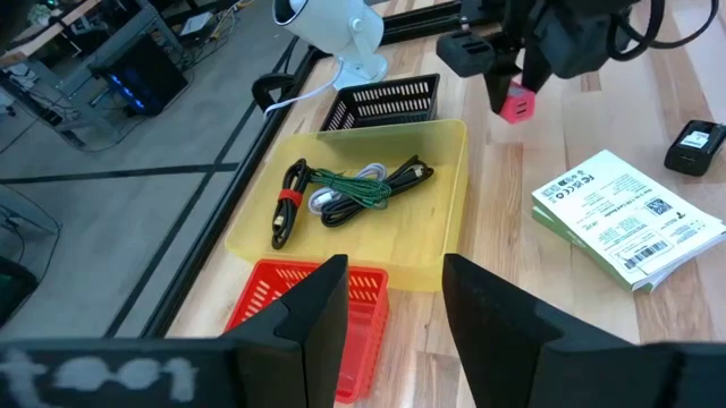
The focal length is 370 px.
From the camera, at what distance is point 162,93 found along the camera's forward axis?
9.888 feet

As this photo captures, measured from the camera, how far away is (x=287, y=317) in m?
0.067

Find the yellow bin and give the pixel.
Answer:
(437, 231)

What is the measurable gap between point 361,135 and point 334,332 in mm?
395

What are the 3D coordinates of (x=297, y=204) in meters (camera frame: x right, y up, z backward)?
(-0.087, 0.003, -0.472)

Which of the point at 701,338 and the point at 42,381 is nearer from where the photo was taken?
the point at 42,381

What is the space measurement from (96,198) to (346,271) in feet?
9.902

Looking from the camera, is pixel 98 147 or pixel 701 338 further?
pixel 98 147

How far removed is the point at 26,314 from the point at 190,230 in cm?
102.7

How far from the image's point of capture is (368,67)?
24.26 inches

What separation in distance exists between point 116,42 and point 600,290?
11.703 ft

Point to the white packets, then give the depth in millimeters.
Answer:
(627, 215), 304 millimeters

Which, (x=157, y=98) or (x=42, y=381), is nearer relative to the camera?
(x=42, y=381)

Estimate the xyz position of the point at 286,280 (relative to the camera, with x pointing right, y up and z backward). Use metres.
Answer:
(-0.085, -0.079, -0.396)

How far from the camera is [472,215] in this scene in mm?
399

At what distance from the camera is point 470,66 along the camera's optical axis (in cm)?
32.3

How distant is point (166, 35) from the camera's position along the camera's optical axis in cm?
318.2

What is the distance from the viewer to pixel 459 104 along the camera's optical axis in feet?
1.700

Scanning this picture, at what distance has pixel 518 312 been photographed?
69 millimetres
